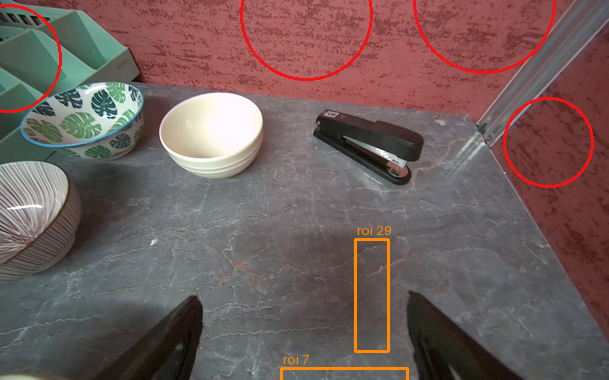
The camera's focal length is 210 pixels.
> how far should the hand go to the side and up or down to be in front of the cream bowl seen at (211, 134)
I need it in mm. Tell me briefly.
Correction is 124 millimetres left and 16 millimetres up.
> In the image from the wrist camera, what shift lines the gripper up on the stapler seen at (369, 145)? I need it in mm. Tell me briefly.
Just 90 millimetres right and 6 millimetres up.
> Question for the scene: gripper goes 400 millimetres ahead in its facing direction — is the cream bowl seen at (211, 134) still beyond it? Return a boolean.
false
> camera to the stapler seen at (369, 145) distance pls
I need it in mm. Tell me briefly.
Estimated at 287 millimetres.
